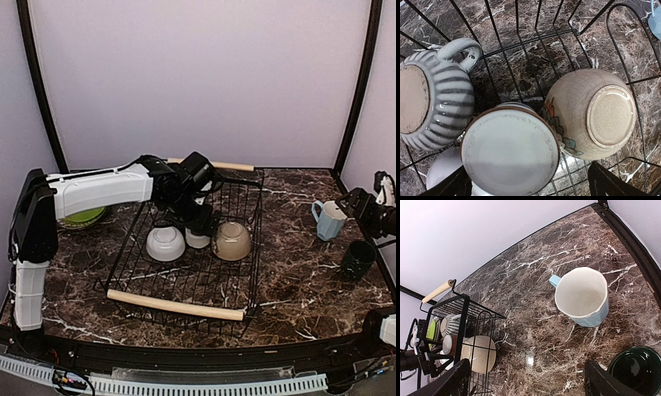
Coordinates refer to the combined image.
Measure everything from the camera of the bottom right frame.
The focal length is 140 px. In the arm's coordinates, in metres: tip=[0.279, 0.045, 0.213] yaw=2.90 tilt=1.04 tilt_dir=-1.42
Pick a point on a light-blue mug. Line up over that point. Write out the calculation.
Light-blue mug: pixel (581, 296)
Where the gripper would land: (584, 362)
Error right in the image: about 0.020 m (measured parallel to the ground, though from here the point appears left of the landing spot)
Error up in the image: about 0.128 m
Image right, in the arm's axes = (cos(yaw), sin(yaw)) = (cos(2.90), sin(2.90)) = (-0.971, 0.239)
Image up, in the arm's axes = (-sin(yaw), cos(yaw)) = (-0.239, -0.971)
Move = error right * image right + error up * image up = 0.020 * (-0.971, 0.239) + 0.128 * (-0.239, -0.971) = (-0.050, -0.120) m
Goal = tip + move = (0.279, 0.045) + (-0.050, -0.120) = (0.229, -0.075) m
Distance to move = sqrt((-0.050)^2 + (-0.120)^2) = 0.130 m
Lined up to begin with (within 0.02 m)? 0.130 >= 0.02, so no
